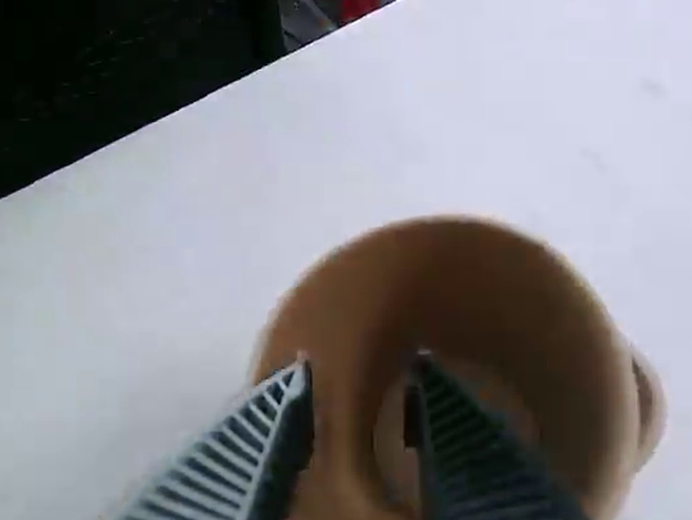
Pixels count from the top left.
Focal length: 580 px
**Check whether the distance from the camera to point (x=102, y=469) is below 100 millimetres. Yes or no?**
No

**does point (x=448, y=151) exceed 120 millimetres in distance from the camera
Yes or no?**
Yes

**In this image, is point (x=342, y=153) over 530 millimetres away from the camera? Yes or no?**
No

